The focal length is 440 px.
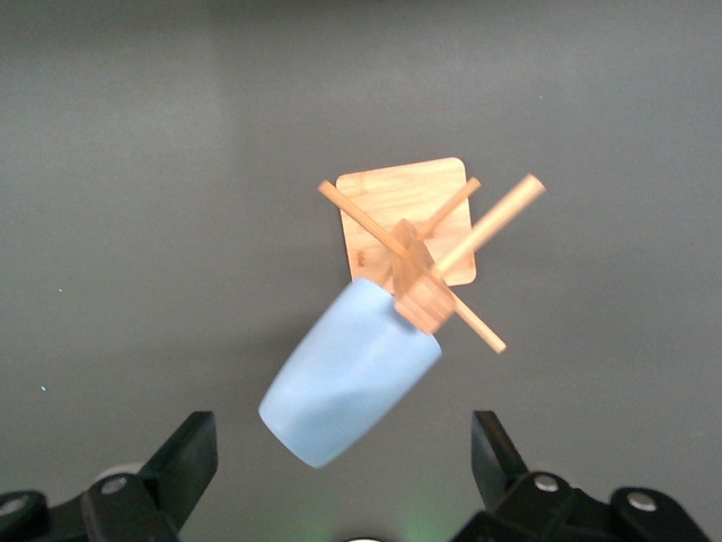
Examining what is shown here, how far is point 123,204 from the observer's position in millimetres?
581

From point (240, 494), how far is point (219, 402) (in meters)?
0.153

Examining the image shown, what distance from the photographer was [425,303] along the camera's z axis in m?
0.237

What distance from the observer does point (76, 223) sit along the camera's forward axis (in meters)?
0.589

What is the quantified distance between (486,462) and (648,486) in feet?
2.220

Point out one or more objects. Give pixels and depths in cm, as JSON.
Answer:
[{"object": "cup", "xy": [351, 390], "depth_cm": 25.4}]

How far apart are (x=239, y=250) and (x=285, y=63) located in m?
0.244

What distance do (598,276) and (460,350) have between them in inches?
8.13

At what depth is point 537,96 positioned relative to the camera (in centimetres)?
53.4

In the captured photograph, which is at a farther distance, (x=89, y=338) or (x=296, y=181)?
(x=89, y=338)

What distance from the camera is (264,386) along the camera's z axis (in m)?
0.624

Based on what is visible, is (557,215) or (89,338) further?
(89,338)

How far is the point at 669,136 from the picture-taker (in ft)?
1.760

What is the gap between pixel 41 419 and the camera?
649mm

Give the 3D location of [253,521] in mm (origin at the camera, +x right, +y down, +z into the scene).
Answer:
(-171, 383, 668)

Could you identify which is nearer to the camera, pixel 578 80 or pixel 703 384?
pixel 578 80

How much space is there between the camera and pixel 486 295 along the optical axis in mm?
586

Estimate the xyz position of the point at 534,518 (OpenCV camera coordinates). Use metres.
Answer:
(0.036, 0.052, 0.091)
